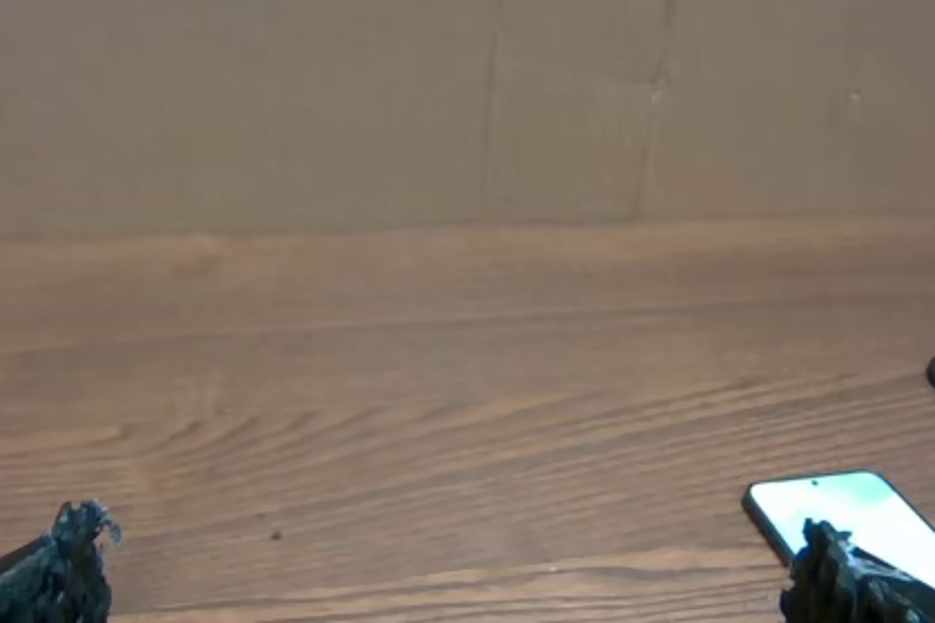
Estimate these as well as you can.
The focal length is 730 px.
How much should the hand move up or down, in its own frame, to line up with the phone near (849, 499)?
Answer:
Down 16 cm.
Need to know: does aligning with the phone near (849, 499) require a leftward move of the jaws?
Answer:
No.
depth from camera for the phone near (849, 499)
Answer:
Around 35 cm.
